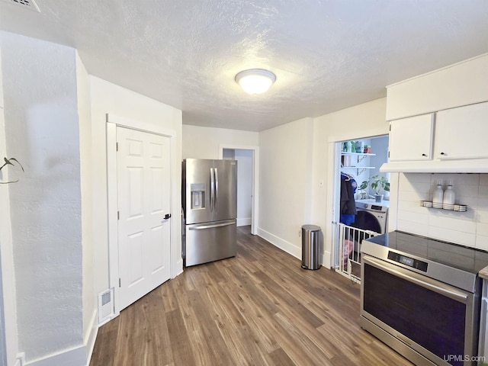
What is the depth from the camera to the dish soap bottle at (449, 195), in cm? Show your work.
Edge pixels: (450, 180), (448, 209)
Actual size across the line of sight ~ 25.3 cm
Apparent size = sqrt((450 - 448)**2 + (209 - 180)**2) = 29 px
Focal length ~ 210 px
Depth = focal length * actual size / apparent size = 210 * 25.3 / 29 = 183.2 cm
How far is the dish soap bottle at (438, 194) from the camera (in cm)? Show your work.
Edge pixels: (439, 181), (436, 208)
Actual size across the line of sight ~ 24.7 cm
Apparent size = sqrt((439 - 436)**2 + (208 - 181)**2) = 27 px
Depth = focal length * actual size / apparent size = 210 * 24.7 / 27 = 192.1 cm
